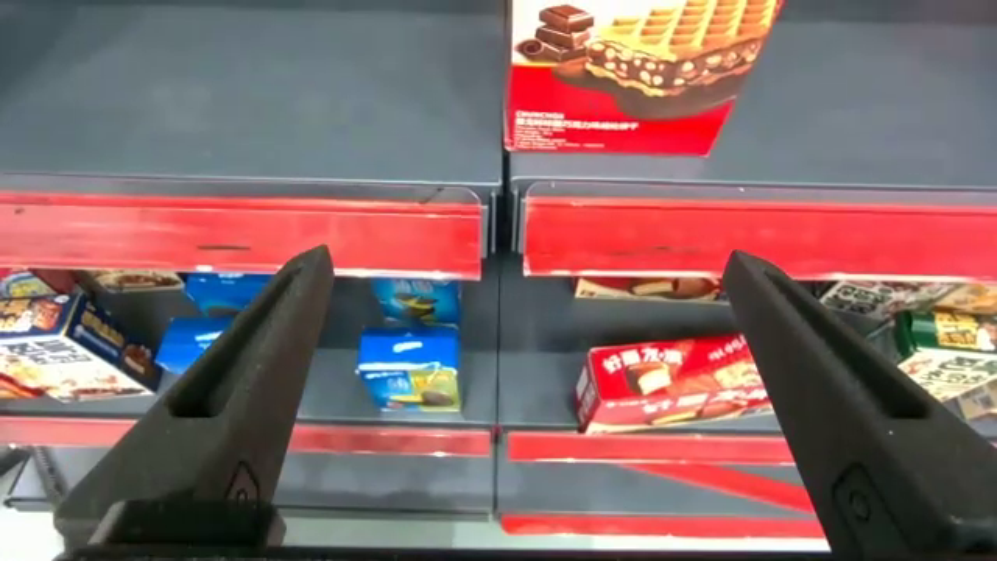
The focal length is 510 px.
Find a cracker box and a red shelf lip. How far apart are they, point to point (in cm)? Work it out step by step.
Cracker box: at (631, 67), depth ≈ 20.3 cm
Red shelf lip: at (393, 239), depth ≈ 24.1 cm
Difference across the image ≈ 12.2 cm
Depth difference = 24.1 - 20.3 = 3.8 cm
Distance = sqrt(difference across the image^2 + depth difference^2) = sqrt(12.2^2 + 3.8^2) = 12.8 cm
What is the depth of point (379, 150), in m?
0.246
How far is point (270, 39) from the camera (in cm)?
29.1
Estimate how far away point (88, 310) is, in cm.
52.2
